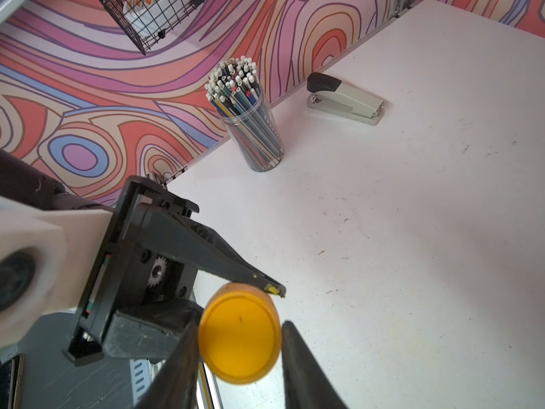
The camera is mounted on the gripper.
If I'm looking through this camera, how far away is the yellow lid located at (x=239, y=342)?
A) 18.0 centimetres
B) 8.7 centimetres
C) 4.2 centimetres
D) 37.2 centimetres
B) 8.7 centimetres
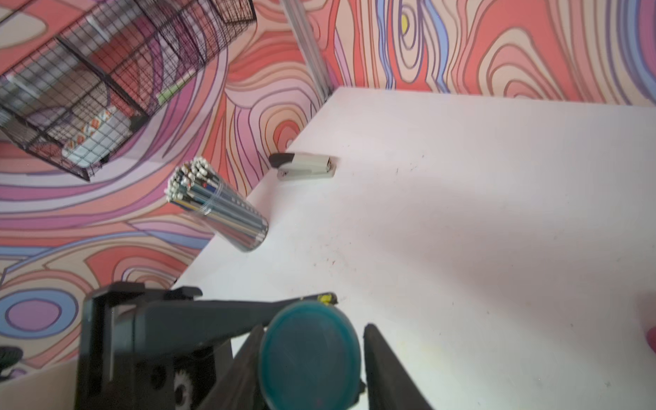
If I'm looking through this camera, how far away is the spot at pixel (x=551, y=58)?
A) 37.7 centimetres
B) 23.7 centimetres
A) 37.7 centimetres
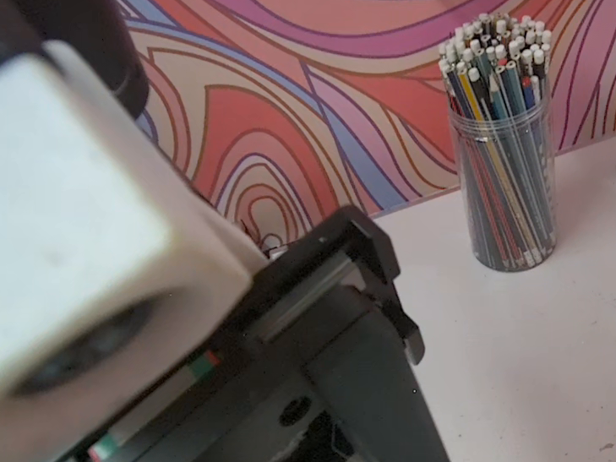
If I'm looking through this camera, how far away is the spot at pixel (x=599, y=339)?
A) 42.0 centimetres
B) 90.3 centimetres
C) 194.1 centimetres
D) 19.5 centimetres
A) 42.0 centimetres
